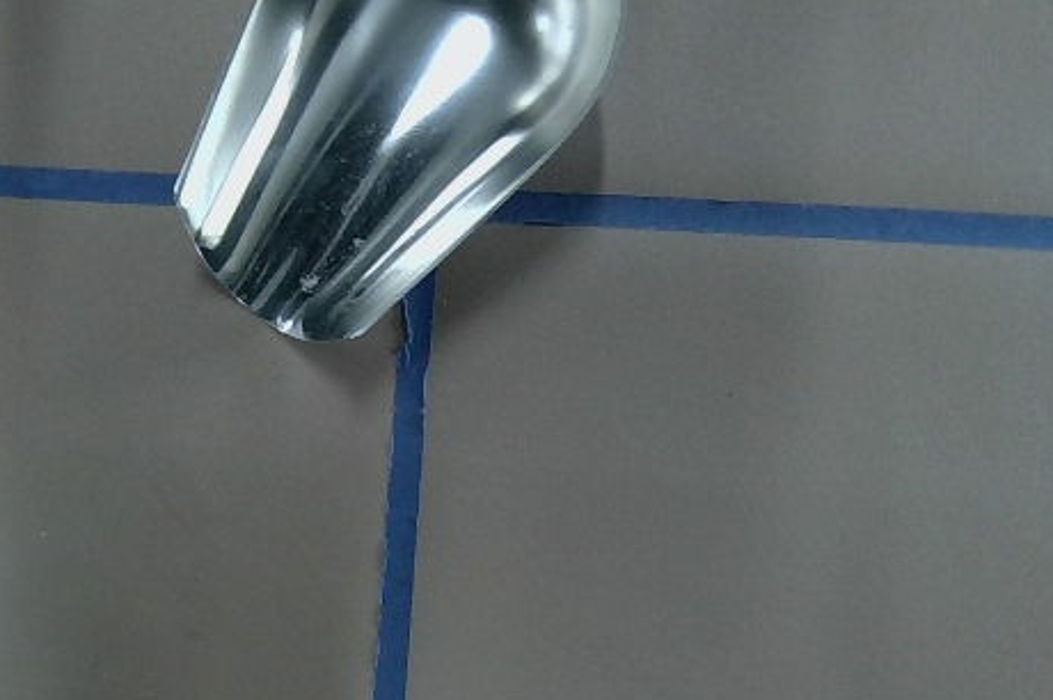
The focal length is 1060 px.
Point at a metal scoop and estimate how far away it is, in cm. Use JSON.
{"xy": [413, 90], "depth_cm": 30.4}
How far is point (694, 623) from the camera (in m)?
0.319
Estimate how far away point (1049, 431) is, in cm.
31.1
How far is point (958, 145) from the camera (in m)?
0.314
